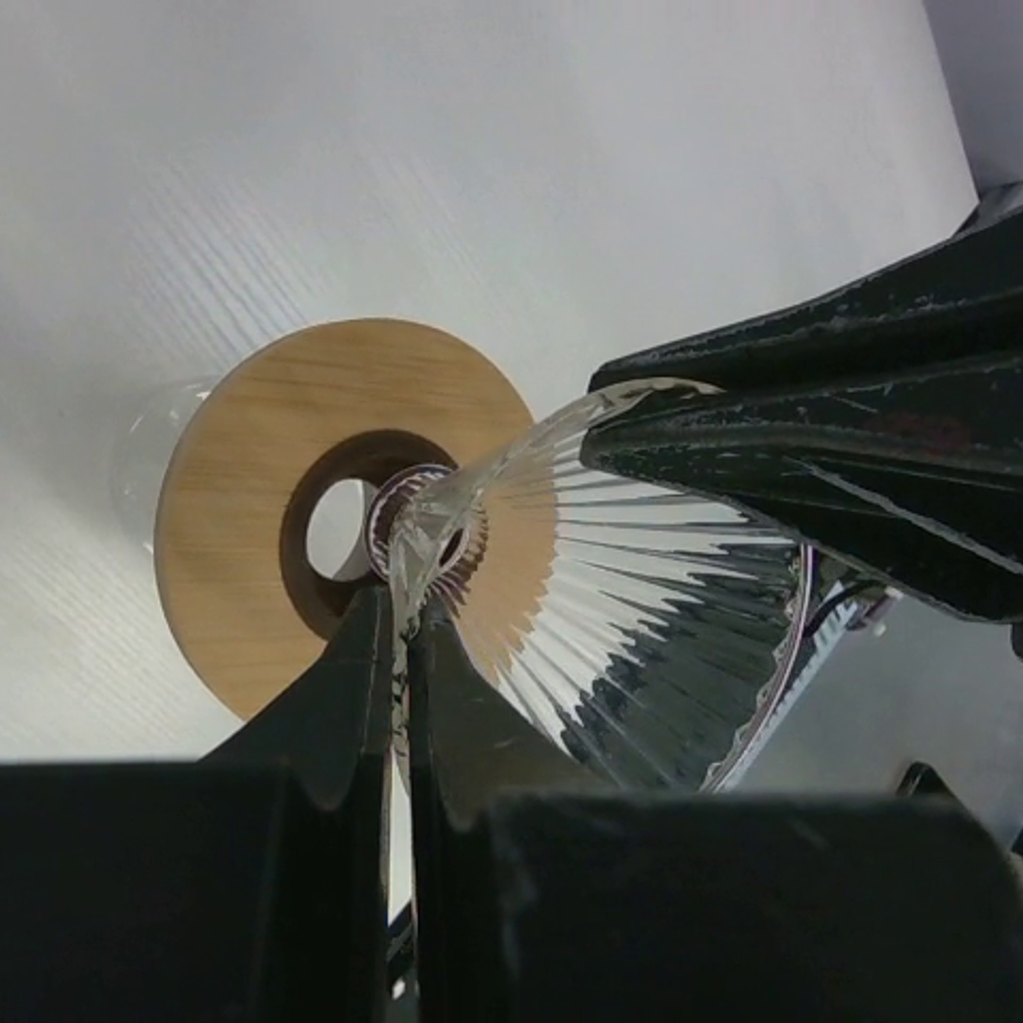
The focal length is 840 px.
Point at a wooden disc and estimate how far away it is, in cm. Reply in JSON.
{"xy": [356, 399], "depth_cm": 21.6}
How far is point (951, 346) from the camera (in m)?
0.112
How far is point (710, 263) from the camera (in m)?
0.478
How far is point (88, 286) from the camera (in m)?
0.312
